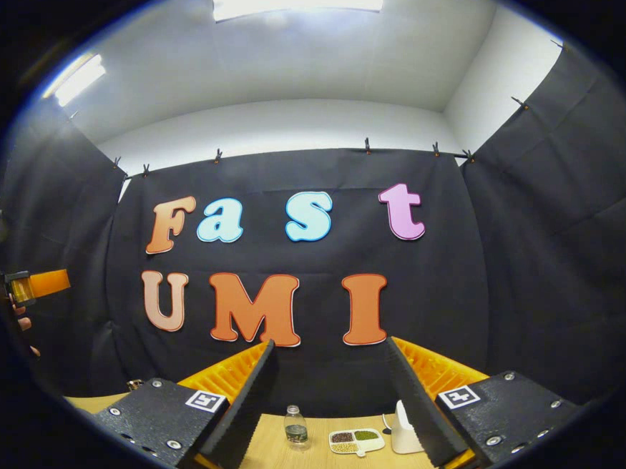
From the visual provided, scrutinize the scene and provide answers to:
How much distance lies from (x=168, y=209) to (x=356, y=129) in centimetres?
202.9

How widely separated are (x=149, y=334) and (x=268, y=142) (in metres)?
2.04

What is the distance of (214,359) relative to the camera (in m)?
0.70

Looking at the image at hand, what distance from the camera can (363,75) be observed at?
6.436ft

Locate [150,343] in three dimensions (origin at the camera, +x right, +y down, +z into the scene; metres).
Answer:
(-0.740, 0.537, 0.719)

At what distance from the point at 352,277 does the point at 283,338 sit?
0.36 metres

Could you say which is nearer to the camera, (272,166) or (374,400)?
(374,400)

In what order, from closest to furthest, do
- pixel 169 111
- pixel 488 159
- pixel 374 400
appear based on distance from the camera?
1. pixel 374 400
2. pixel 488 159
3. pixel 169 111

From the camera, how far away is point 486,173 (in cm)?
91.9

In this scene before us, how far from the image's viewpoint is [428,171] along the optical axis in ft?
3.36

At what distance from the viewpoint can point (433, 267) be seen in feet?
2.70

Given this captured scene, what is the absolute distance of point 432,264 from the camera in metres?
0.83

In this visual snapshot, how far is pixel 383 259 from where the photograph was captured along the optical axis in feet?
2.76

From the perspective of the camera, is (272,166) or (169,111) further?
(169,111)

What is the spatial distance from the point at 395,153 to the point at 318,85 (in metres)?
1.94

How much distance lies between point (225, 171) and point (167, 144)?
1.75 meters

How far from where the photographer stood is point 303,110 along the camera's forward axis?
89.44 inches

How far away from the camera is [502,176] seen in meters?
0.80

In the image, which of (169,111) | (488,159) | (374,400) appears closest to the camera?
(374,400)

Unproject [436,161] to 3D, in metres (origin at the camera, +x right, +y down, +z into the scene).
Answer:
(0.660, -0.453, 1.053)

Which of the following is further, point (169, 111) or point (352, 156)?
point (169, 111)

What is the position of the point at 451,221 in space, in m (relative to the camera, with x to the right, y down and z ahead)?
(0.618, -0.069, 0.897)

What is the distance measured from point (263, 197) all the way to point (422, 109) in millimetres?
2749
